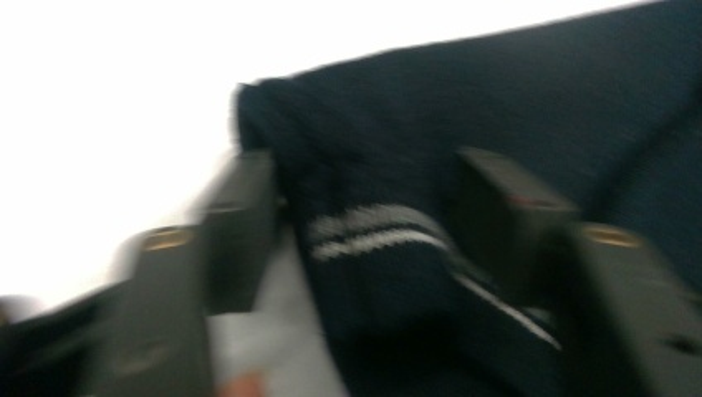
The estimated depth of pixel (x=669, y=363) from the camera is 0.051 m.
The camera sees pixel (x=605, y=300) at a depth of 0.063 m.
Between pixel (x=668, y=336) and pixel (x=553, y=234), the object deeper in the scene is pixel (x=553, y=234).
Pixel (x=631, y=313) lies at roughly 0.060 m from the camera.
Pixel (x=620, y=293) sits 0.064 m from the camera.
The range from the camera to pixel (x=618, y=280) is 0.067 m.
